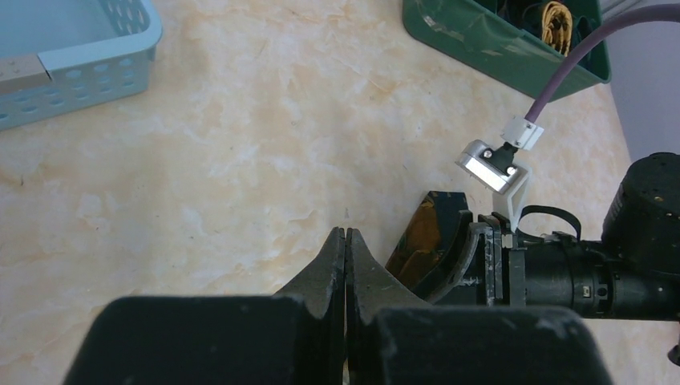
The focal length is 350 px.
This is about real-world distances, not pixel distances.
Operator: Work out how far pixel column 301, row 292 is from pixel column 660, row 135.
Robot: About 0.831 meters
Operator: Work out how far pixel column 59, row 28 is from pixel column 657, row 139.
Robot: About 0.891 meters
Operator: Work out how far pixel column 652, row 81 is from pixel column 524, row 62.
Robot: About 0.420 meters
